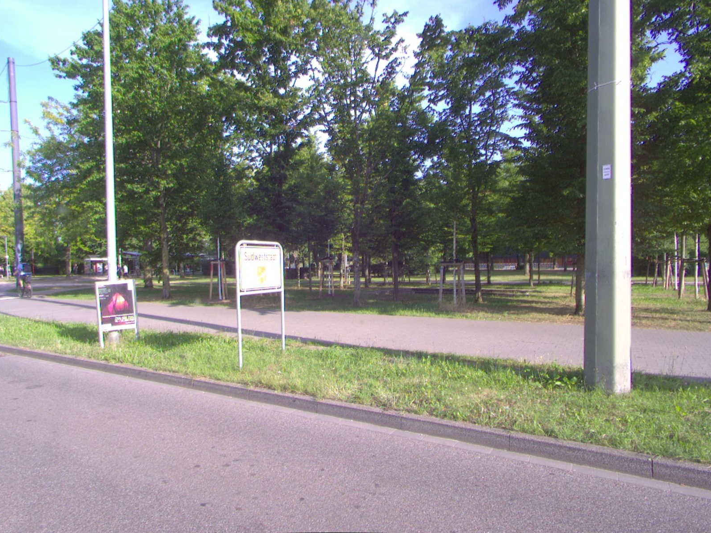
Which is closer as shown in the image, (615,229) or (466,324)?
(615,229)

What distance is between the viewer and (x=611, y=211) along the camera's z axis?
4.72 m

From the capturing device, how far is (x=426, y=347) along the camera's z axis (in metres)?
7.15

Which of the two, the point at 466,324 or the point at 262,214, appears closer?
the point at 466,324

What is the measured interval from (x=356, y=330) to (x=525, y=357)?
136 inches

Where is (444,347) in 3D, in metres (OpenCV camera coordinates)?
(1.44, 1.26, 7.16)

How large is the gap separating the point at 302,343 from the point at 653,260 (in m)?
7.54

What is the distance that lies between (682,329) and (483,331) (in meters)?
3.61

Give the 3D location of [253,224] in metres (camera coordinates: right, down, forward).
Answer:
(-3.05, -1.21, 12.96)

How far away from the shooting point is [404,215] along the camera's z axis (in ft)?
51.4

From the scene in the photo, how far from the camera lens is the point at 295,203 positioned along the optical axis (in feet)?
46.3

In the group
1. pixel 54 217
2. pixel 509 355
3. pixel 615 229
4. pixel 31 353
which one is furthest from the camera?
pixel 54 217

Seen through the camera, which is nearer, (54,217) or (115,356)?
(115,356)

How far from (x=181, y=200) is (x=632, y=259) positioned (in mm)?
16264

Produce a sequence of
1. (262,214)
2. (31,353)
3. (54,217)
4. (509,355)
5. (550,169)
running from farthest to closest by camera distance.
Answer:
(54,217) > (262,214) > (550,169) > (31,353) > (509,355)

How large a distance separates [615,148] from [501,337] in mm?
4006

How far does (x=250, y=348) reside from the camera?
717cm

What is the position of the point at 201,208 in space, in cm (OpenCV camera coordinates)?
(-669, -242, 1862)

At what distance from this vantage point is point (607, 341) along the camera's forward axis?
15.5 feet

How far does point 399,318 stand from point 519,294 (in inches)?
418

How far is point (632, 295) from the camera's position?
4.73 meters

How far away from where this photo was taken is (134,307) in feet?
26.7

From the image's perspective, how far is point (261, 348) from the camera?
7.15 meters
